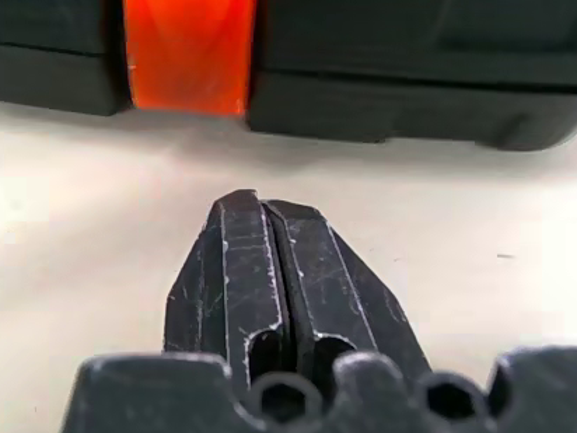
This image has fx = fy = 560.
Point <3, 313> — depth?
11.3cm or so.
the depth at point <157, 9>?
I'd estimate 10.0cm.
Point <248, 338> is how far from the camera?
I'd estimate 6.2cm.
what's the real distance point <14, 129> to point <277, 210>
It's about 9.0cm.
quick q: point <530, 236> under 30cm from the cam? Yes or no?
Yes
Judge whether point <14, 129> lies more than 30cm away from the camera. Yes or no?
No
